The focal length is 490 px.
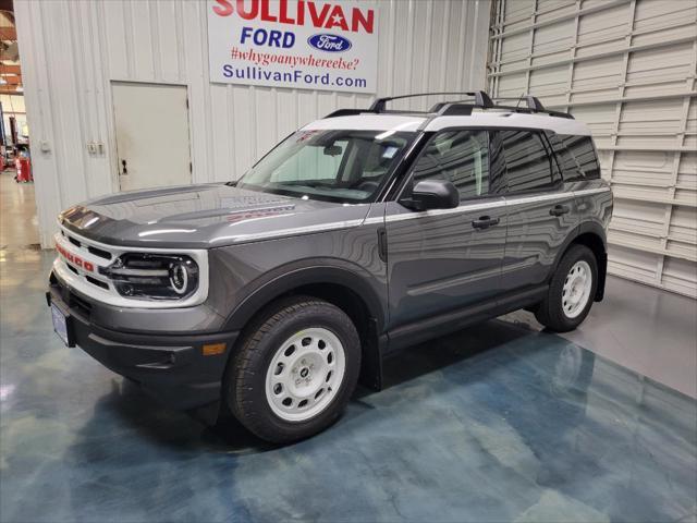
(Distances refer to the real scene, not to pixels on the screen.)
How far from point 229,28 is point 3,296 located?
15.0 feet

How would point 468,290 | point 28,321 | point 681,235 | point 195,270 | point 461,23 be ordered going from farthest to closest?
point 461,23, point 681,235, point 28,321, point 468,290, point 195,270

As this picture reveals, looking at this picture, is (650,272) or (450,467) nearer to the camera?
(450,467)

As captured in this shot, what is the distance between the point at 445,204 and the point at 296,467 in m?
1.53

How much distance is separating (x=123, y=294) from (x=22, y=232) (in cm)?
728

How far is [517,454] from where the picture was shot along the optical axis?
2.52m

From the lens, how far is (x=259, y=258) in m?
2.21

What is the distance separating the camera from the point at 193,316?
2072 millimetres

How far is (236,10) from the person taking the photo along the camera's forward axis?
7.01m

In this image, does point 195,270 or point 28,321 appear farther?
point 28,321

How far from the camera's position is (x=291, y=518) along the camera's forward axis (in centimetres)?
204

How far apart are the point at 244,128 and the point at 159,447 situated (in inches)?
228

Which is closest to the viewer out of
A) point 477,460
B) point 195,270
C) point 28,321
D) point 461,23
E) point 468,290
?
point 195,270

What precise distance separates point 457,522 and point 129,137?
21.8 ft

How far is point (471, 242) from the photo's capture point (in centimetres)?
311

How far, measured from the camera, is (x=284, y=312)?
2.36m

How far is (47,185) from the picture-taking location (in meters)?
6.60

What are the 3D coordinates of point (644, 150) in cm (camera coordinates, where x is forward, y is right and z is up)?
(619, 370, 138)

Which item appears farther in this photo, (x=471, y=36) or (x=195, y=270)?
(x=471, y=36)

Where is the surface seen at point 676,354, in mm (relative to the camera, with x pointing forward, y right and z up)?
(3945, 2620, -743)

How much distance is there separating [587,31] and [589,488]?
6793 mm

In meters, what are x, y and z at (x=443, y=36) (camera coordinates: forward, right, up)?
(8.52, 1.64, 3.88)

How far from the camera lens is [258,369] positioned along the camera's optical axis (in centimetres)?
227
